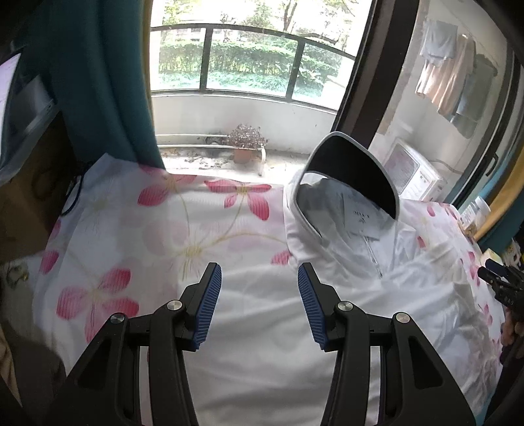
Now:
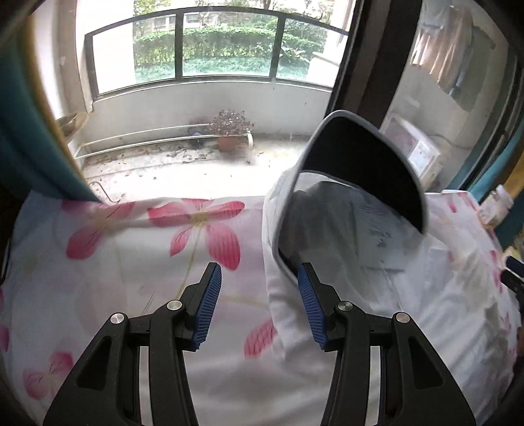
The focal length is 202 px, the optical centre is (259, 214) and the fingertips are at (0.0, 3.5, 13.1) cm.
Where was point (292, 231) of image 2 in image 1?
[302, 205]
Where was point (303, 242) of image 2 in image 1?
[310, 210]
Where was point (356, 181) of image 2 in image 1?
[346, 181]
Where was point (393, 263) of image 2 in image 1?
[370, 234]
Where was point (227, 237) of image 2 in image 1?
[261, 202]
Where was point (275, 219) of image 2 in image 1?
[292, 195]
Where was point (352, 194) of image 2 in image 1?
[343, 188]
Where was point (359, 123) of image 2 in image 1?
[350, 141]
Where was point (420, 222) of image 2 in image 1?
[394, 213]
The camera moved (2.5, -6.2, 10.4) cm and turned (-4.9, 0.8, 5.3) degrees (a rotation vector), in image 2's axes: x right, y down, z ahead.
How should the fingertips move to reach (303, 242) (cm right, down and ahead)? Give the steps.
In image 1: (310, 210)
Lens distortion: small
Corrected for the turn = (310, 210) rotated by (4.9, -0.8, -5.3) degrees = (306, 188)
Parallax in y = 188 - 242 = -54 px
Pixels from centre = 188 - 214 = -26 px
Depth = (focal length * move down - pixels from centre * move ahead) / parallax = (202 * (-6.2) - (-26) * 10.4) / (-54) = (-1252.4 - (-270.4)) / (-54) = -982 / (-54) = 18.2 cm
Right of the camera = (x - centre x) * depth / focal length = (303 - 259) * 18.2 / 202 = 4.0 cm
Down from the camera = (y - centre y) * depth / focal length = (242 - 214) * 18.2 / 202 = 2.5 cm
Offset = (right, down, depth) - fingertips = (4.0, 2.5, 18.2) - (0.0, 3.5, 13.1) = (4.0, -1.0, 5.1) cm
Between the fingers? no
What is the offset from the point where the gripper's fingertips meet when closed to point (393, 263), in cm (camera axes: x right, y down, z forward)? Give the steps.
In image 1: (370, 234)
Lens distortion: too large to triangulate
Depth ~ 17.9 cm
Right of the camera ~ 14.5 cm
Down from the camera ~ 5.4 cm
Offset = (right, down, depth) - fingertips = (14.5, 5.4, 17.9) - (0.0, 3.5, 13.1) = (14.5, 1.9, 4.8) cm
Between the fingers? no
